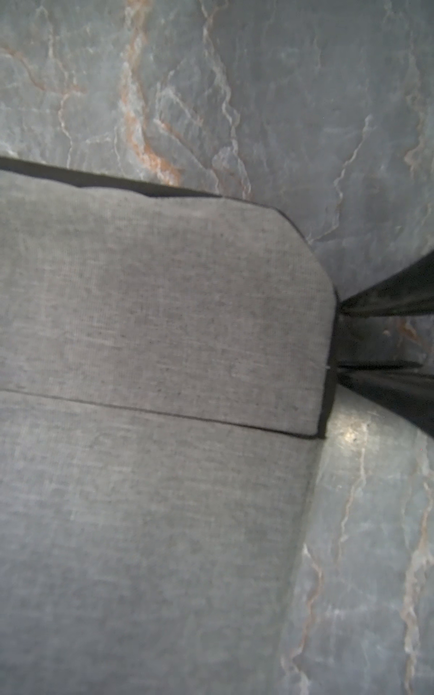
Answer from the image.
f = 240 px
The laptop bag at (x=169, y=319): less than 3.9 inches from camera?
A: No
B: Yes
B
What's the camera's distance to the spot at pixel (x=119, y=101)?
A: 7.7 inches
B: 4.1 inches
B
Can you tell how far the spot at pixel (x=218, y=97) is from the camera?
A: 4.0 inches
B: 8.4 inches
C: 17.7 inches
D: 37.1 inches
A
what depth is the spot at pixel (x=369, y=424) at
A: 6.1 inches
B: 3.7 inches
B
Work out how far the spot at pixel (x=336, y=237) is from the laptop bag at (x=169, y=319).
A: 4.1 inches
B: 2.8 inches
B
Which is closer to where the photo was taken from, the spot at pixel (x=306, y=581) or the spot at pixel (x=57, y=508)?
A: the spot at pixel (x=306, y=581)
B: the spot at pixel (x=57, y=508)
B
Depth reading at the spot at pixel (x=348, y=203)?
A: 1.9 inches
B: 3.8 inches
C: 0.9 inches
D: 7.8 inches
B
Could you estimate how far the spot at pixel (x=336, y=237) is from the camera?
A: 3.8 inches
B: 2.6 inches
A
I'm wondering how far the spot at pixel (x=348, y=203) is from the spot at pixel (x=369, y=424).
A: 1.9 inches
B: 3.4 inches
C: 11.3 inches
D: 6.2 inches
B
